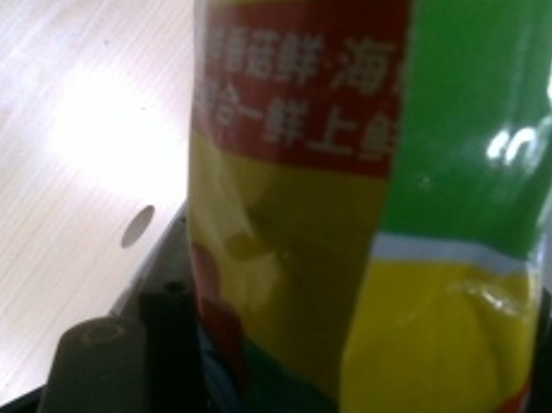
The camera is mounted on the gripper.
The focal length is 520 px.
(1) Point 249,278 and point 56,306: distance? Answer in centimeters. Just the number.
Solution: 44.0
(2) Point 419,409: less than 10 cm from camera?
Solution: yes
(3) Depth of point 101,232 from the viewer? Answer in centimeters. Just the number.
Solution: 44.6
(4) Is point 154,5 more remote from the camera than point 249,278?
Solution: yes
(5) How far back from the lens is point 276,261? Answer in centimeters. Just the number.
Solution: 6.1
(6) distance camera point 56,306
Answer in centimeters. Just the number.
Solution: 45.2
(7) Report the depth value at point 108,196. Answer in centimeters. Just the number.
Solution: 41.7
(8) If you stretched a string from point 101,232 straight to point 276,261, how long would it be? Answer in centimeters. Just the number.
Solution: 41.4
